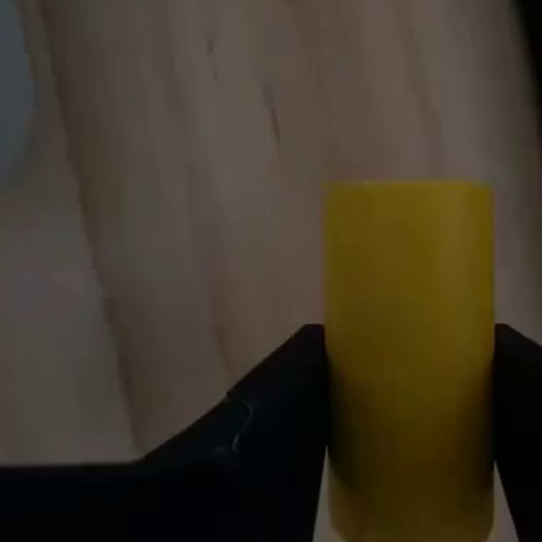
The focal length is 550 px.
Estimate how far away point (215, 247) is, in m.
0.145
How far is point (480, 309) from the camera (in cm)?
8.4
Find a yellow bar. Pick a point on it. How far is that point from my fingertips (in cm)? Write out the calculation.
Where the fingertips would meet: pixel (406, 345), depth: about 10.9 cm
Yellow bar: pixel (409, 335), depth: about 8.0 cm
Forward = object depth - fingertip depth = 8.0 - 10.9 = -2.9 cm
Right of the fingertips: about -0.2 cm
Down from the fingertips: about -0.6 cm
Total distance = sqrt(forward^2 + right^2 + down^2) = sqrt((-2.9)^2 + (-0.2)^2 + (-0.6)^2) = 3.0 cm
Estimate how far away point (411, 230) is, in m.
0.079
